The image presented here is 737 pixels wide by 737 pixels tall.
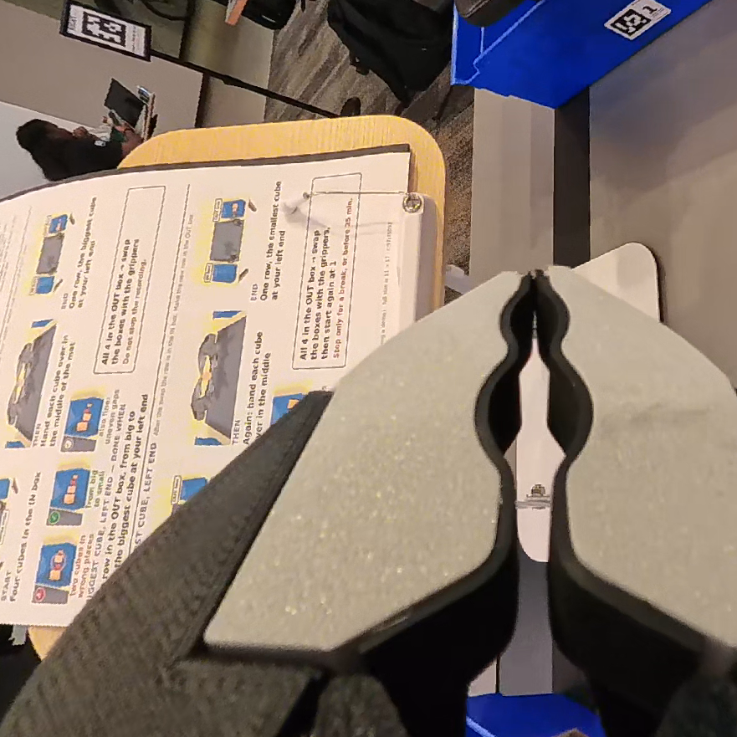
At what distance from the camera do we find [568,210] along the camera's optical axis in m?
0.541

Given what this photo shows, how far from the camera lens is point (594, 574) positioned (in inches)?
2.63

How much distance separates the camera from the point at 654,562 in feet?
0.217

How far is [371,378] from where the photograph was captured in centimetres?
9.9

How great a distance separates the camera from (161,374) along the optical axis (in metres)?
0.457

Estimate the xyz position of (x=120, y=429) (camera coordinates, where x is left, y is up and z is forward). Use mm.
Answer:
(137, -33, 458)

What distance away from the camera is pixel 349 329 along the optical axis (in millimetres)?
414

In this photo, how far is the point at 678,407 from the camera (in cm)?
8.4

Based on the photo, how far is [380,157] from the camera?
43.2 centimetres

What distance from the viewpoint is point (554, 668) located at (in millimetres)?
490
